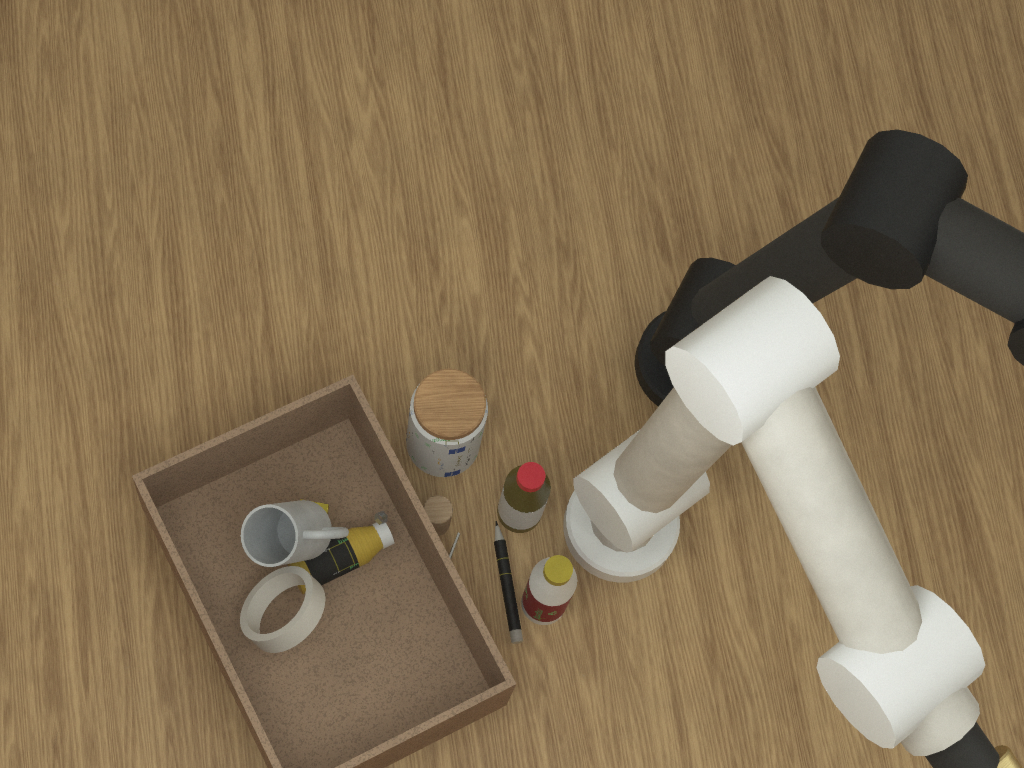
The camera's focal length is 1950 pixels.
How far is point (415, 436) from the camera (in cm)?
213.2
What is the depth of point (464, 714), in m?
2.036
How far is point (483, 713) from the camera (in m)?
2.103
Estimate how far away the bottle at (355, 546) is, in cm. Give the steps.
True size ≈ 9.9 cm
Edge pixels: (310, 573), (388, 528)
Size in the image = √((388 − 310)² + (573 − 528)²) = 90 px
Distance = focal length × true size / size in the image = 1950 × 9.9 / 90 = 214.5 cm
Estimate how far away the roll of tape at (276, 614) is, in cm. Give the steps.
True size ≈ 9.2 cm
Edge pixels: (251, 640), (314, 578)
Size in the image = √((314 − 251)² + (640 − 578)²) = 88 px
Distance = focal length × true size / size in the image = 1950 × 9.2 / 88 = 203.9 cm
